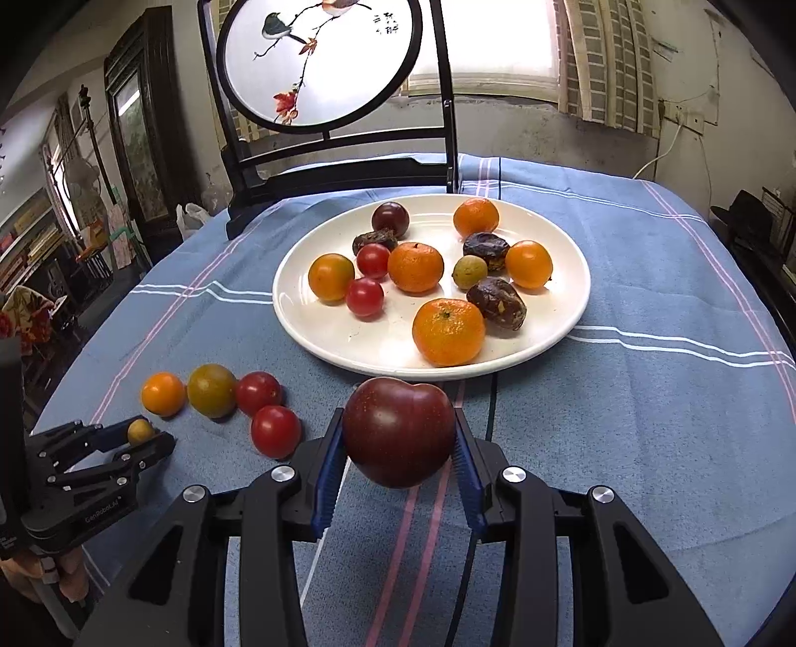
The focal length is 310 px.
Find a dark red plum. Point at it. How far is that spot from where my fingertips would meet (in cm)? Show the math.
Where the fingertips would meet: at (402, 423), depth ≈ 12.9 cm
Dark red plum: at (399, 430), depth ≈ 9.5 cm
Forward = object depth - fingertip depth = 9.5 - 12.9 = -3.4 cm
Right of the fingertips ≈ -0.1 cm
Down from the fingertips ≈ -0.7 cm
Straight-line distance = √(forward² + right² + down²) = √((-3.4)² + (-0.1)² + (-0.7)²) = 3.5 cm
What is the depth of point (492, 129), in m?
0.826
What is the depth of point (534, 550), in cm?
4.9
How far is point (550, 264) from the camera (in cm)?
21.0
